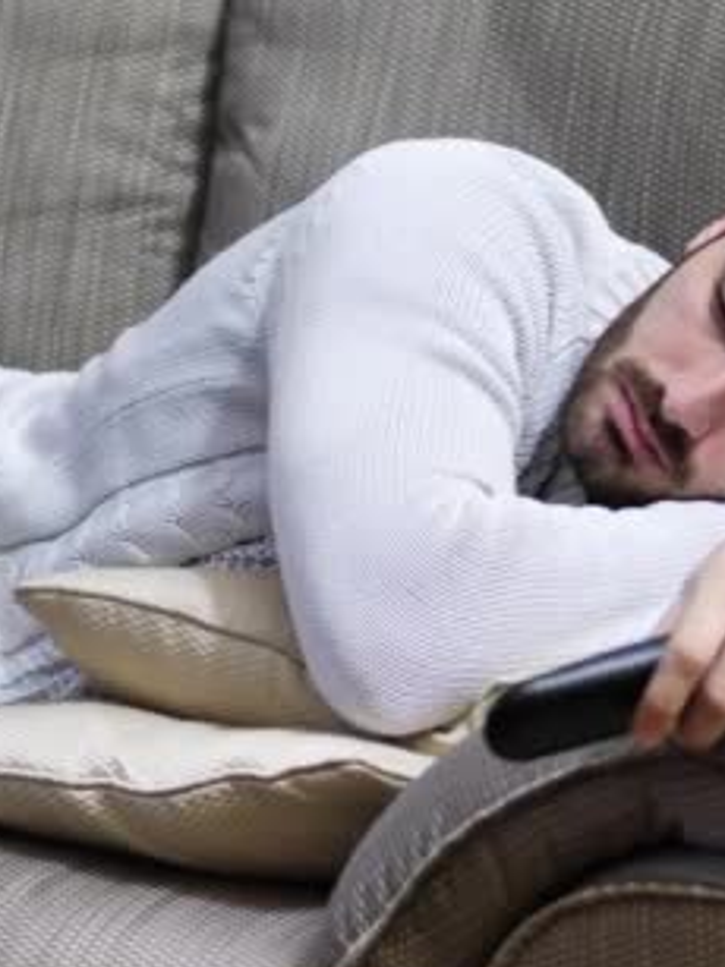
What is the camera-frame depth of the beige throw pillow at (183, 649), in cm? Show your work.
Edges: (19, 592), (349, 731)
Real size parallel to the image plane ≈ 19.0 cm
Apparent size = √((349 − 19)² + (731 − 592)²) = 358 px
Focal length ≈ 4520 px
Distance = focal length × real size / apparent size = 4520 × 19.0 / 358 = 239.9 cm
